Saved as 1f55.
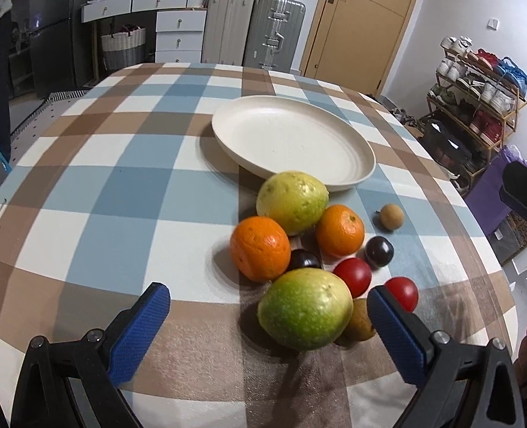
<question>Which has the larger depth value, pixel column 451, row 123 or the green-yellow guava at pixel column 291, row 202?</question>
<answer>Pixel column 451, row 123.</answer>
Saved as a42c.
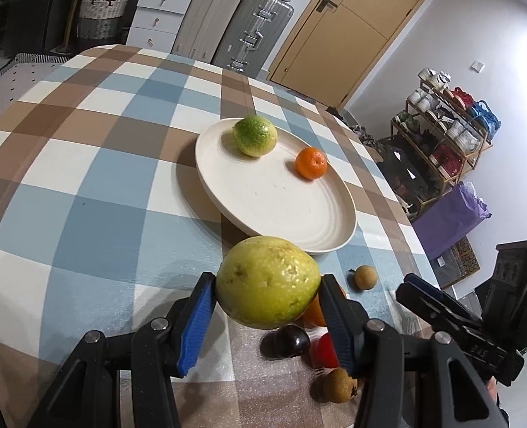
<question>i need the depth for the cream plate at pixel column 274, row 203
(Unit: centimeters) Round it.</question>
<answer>Roughly 25 cm.</answer>
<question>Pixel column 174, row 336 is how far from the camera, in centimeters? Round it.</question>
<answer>Roughly 7 cm from the viewpoint.</answer>
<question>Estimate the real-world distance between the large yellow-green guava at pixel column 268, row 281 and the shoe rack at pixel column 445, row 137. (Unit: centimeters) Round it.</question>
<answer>Straight line: 160 cm.</answer>
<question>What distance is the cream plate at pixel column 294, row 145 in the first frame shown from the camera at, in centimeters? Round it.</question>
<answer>28 cm from the camera.</answer>
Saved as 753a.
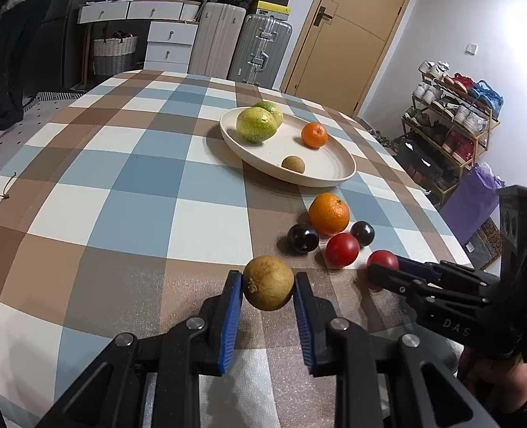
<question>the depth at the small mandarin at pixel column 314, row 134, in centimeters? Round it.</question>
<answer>About 35 cm from the camera.</answer>
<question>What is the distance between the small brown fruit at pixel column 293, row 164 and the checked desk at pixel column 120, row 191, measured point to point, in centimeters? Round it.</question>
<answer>That's roughly 18 cm.</answer>
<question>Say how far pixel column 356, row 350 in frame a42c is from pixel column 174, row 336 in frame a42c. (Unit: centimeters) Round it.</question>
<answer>Somewhere around 6 cm.</answer>
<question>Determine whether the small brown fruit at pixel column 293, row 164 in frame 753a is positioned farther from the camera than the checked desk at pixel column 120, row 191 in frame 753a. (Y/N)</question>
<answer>Y.</answer>
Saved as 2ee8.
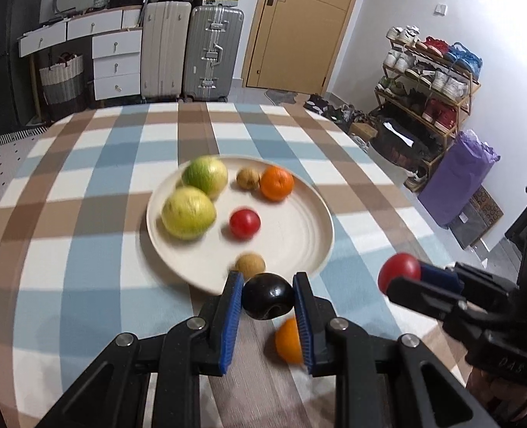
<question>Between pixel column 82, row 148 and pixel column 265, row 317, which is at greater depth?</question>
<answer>The more distant is pixel column 82, row 148.</answer>
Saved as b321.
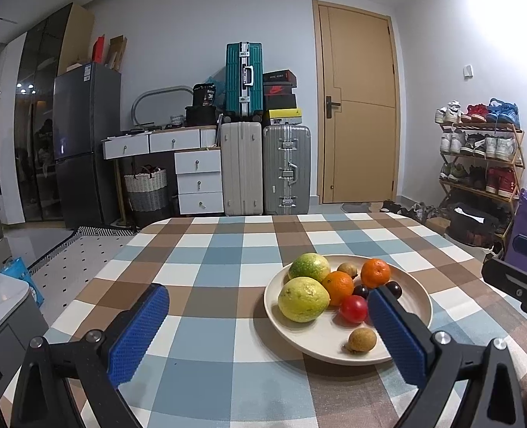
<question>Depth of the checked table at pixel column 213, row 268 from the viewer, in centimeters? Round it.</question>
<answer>Somewhere near 36 cm.</answer>
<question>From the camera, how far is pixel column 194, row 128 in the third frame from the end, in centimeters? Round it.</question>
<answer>I'd estimate 31 cm.</answer>
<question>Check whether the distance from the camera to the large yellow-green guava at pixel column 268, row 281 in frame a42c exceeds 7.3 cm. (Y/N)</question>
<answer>Y.</answer>
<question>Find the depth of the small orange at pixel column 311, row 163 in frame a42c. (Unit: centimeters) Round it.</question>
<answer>29 cm from the camera.</answer>
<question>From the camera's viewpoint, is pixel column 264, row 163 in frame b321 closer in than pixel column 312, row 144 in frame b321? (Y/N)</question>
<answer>Y.</answer>
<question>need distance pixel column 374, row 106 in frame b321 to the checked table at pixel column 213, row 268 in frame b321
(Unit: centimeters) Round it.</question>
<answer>About 241 cm.</answer>
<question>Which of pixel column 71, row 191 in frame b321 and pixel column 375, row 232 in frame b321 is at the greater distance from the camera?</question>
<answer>Pixel column 71, row 191 in frame b321 is further.</answer>
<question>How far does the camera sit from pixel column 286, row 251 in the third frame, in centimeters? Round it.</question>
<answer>Its depth is about 20 cm.</answer>
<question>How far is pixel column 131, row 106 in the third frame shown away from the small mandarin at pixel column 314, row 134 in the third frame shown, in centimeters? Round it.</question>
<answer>Just about 30 cm.</answer>
